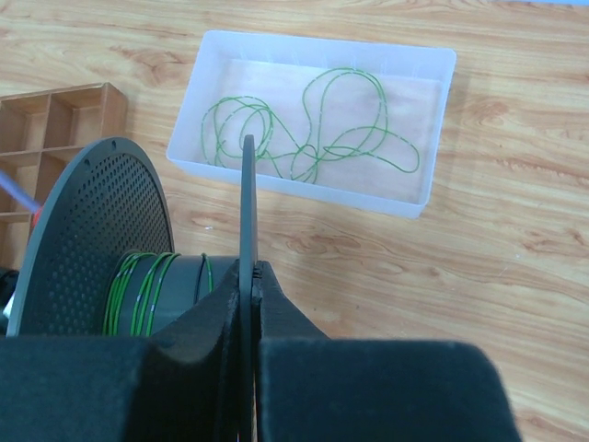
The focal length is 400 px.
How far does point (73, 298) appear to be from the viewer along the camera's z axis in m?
0.132

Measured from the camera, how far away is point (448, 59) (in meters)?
0.423

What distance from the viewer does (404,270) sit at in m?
0.432

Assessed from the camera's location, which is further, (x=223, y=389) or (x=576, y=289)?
(x=576, y=289)

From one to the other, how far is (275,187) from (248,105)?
119mm

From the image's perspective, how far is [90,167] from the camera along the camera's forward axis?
0.467 feet

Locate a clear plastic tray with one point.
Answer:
[434, 69]

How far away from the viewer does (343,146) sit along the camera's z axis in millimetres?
466

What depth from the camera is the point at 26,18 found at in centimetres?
61.5

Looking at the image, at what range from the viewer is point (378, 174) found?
17.99 inches

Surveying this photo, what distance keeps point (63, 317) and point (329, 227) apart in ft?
1.148

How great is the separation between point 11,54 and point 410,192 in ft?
2.139

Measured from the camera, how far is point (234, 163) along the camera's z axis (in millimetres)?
486

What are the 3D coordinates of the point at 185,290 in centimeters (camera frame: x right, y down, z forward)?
(-4.6, 2.9, 16.5)

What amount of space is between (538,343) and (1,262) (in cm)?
65.4

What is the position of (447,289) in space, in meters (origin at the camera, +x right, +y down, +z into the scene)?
(0.158, 0.071, 0.420)

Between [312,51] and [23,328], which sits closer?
[23,328]
